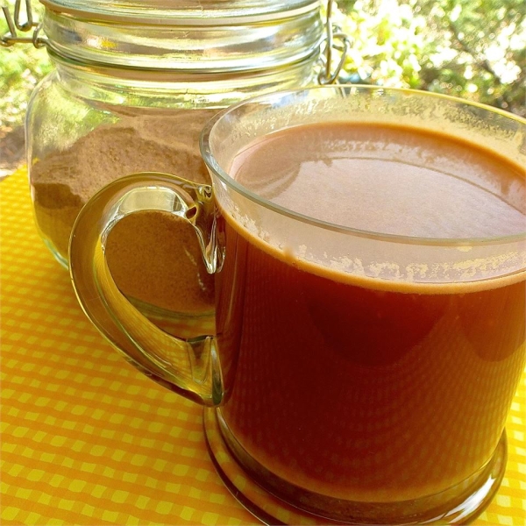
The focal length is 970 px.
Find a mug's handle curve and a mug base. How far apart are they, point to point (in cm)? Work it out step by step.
Mug's handle curve: at (113, 305), depth ≈ 25.0 cm
Mug base: at (351, 513), depth ≈ 24.4 cm
Offset in the image plane ≈ 8.0 cm
Depth offset = 25.0 - 24.4 = 0.6 cm
Straight-line distance = √(offset in the image plane² + depth offset²) = √(8.0² + 0.6²) = 8.0 cm
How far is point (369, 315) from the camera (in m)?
0.211
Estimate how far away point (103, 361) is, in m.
0.294
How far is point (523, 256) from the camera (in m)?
0.209
